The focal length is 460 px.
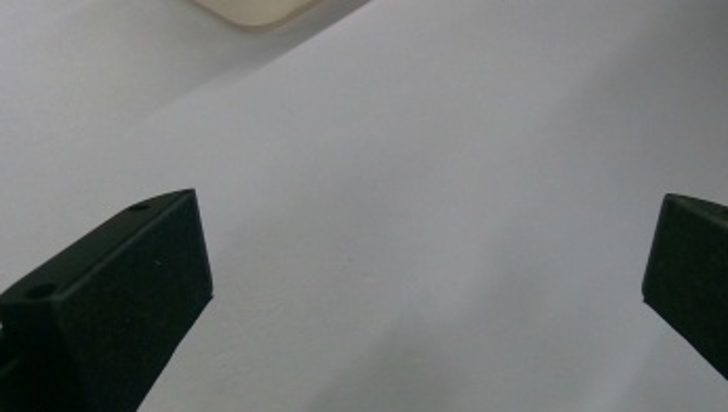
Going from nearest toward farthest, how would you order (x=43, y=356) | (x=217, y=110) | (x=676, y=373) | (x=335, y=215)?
1. (x=43, y=356)
2. (x=676, y=373)
3. (x=335, y=215)
4. (x=217, y=110)

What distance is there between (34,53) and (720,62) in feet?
1.200

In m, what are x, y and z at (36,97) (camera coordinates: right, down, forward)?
(-0.166, -0.055, 0.246)

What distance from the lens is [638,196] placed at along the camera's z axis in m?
0.172

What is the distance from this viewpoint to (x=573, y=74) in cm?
21.8

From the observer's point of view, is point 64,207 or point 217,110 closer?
point 64,207

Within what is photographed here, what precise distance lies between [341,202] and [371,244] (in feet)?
0.078

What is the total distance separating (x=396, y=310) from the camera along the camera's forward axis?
6.09 inches

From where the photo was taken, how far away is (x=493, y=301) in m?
0.153

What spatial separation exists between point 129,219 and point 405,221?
109 mm

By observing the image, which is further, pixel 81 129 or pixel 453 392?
pixel 81 129

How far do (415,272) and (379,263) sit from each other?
1.3cm

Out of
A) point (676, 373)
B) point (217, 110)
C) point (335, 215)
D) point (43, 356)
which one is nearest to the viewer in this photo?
point (43, 356)

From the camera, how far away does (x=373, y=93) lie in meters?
0.222

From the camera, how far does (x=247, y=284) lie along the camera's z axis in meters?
0.166

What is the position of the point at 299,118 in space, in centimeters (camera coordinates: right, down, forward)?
(-2.9, -4.0, 21.6)

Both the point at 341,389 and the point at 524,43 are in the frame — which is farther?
the point at 524,43

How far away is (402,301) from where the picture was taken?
15.6cm

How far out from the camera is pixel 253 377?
14.6 centimetres

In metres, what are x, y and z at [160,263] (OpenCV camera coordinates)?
(-0.035, 0.010, 0.081)

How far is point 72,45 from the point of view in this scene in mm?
273

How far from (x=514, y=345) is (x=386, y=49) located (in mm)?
166

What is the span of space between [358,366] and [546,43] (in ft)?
0.624
